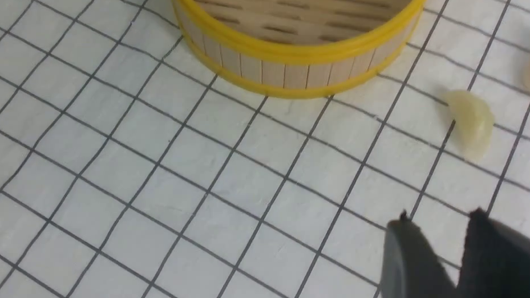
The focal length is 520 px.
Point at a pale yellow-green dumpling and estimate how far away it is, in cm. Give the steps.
Pixel: (472, 114)
Opposite edges: (463, 90), (484, 154)
Apparent span = sqrt((484 - 463)**2 + (154 - 90)**2) = 67 px
Physical span ~ 5.4 cm
Distance from the camera = focal length * physical span / apparent span = 520 * 5.4 / 67 = 41.9 cm
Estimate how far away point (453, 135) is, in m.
0.418
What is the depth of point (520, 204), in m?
0.393
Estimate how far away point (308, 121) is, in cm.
42.9
